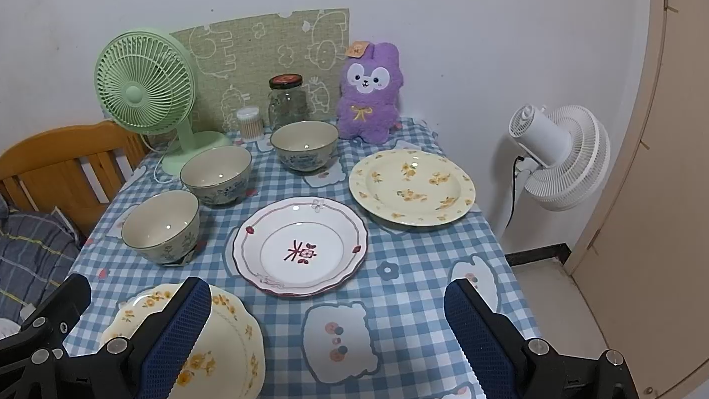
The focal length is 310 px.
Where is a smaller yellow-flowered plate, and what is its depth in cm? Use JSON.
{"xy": [411, 186], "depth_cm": 51.4}
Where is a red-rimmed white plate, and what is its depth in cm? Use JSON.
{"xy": [300, 246], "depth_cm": 41.9}
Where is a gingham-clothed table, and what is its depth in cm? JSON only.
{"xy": [379, 268], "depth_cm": 38.7}
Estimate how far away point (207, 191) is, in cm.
44.7
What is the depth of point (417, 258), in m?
0.394
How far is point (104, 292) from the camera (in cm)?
36.3
